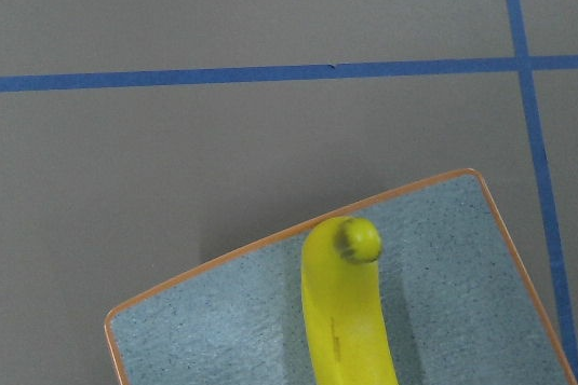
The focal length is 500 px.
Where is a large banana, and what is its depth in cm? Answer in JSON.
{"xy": [341, 249], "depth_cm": 19.9}
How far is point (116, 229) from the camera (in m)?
0.31
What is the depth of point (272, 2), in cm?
34.0
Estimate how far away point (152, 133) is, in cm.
32.1
